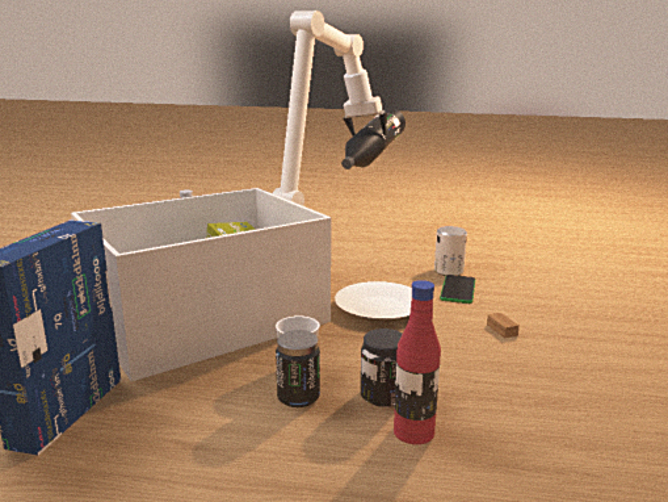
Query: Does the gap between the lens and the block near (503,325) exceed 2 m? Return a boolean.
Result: false
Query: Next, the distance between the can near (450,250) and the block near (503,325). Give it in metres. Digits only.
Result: 0.322
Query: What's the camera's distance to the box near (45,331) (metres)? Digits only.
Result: 0.792
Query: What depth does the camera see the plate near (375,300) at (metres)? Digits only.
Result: 1.286
